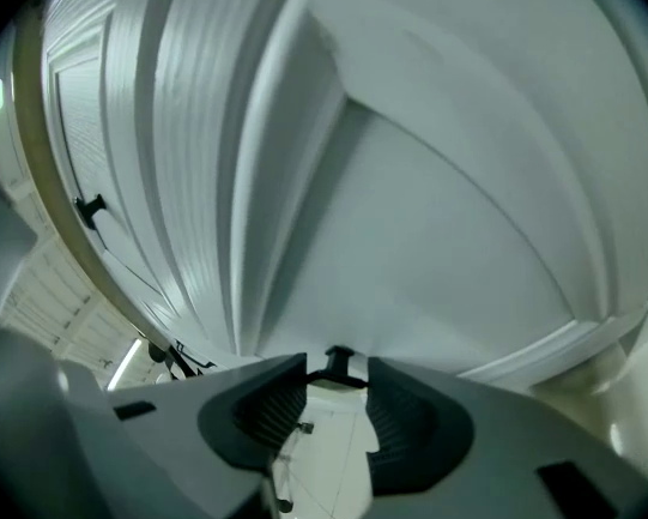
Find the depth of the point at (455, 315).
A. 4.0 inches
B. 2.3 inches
B. 2.3 inches
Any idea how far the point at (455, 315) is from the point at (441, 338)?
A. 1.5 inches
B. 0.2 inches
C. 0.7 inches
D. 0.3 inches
C. 0.7 inches
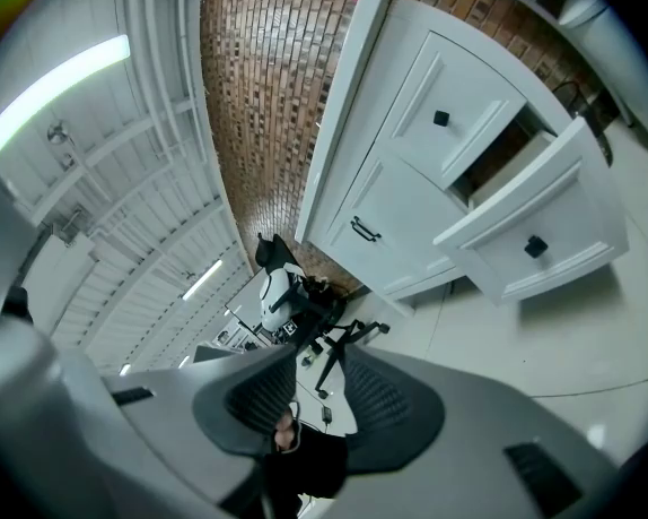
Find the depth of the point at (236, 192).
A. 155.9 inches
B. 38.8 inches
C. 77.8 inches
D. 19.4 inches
C. 77.8 inches
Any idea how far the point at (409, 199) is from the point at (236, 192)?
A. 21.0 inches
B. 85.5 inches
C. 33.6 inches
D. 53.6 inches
B. 85.5 inches
